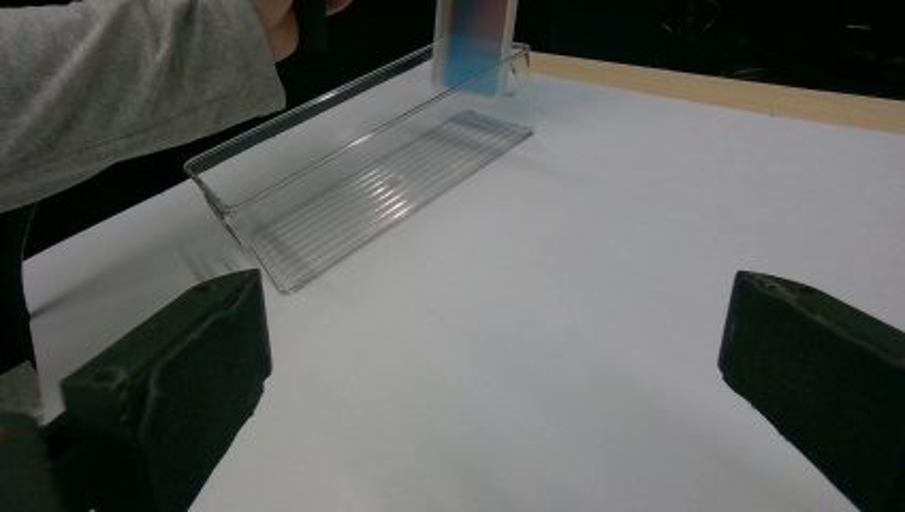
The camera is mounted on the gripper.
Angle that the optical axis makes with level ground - 40 degrees
